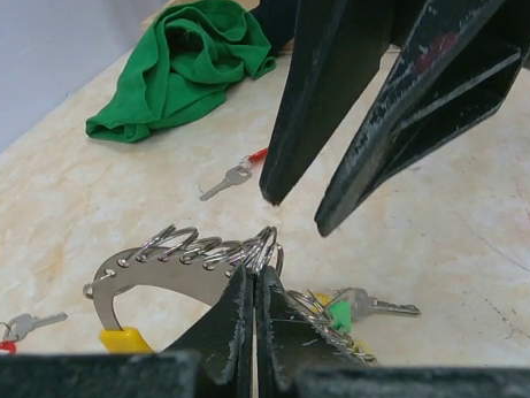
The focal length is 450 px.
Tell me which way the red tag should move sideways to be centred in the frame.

Right.

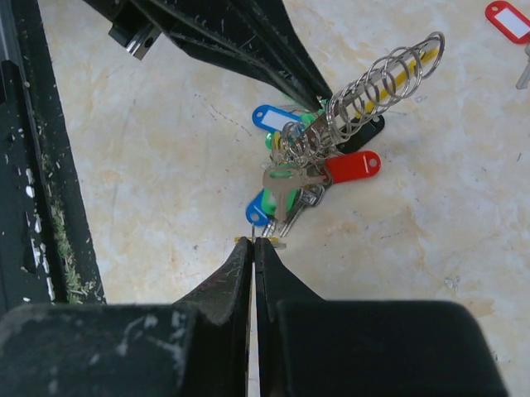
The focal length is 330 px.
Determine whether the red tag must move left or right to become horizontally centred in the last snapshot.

Left.

